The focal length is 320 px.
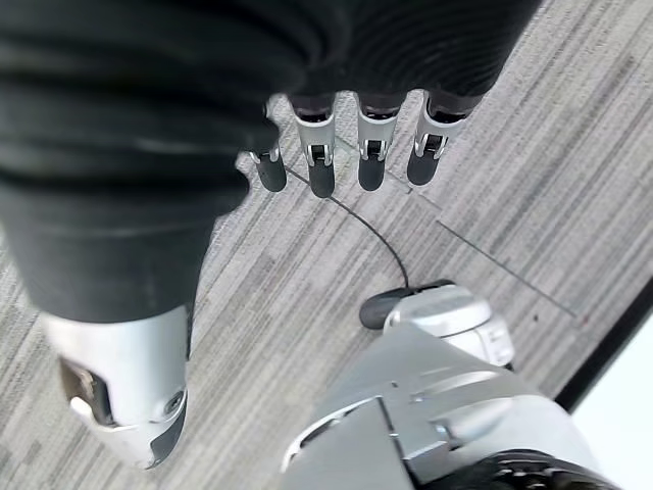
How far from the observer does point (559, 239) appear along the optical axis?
0.567 metres

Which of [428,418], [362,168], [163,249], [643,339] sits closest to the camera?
[163,249]

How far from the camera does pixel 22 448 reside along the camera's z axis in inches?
28.25

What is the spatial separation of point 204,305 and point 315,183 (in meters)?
0.502

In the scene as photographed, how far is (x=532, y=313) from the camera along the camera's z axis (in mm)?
580

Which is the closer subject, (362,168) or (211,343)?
(362,168)

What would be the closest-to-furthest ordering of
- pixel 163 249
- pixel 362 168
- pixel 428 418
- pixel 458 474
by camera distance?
pixel 163 249 → pixel 458 474 → pixel 428 418 → pixel 362 168

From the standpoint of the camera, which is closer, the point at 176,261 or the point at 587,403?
the point at 176,261

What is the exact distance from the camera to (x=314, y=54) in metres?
0.063

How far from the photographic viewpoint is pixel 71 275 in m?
0.055

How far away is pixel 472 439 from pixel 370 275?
1.486 feet

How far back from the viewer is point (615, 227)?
0.558m

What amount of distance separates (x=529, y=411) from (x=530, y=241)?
51.5 centimetres

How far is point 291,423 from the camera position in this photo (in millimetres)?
634

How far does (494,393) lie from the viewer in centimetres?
16.3

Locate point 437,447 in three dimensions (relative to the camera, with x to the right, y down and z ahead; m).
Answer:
(0.056, 0.083, 0.143)

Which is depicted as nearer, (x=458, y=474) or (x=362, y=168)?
(x=458, y=474)

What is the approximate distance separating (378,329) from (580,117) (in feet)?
1.643

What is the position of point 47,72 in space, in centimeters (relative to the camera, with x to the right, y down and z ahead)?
(-3.5, -2.5, 4.3)

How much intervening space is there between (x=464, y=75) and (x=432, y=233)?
524 millimetres

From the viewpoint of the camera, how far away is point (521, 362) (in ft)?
1.922

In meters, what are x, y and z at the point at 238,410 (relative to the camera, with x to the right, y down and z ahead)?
(-0.143, 0.300, 0.644)

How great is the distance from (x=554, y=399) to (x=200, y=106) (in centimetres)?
75.9
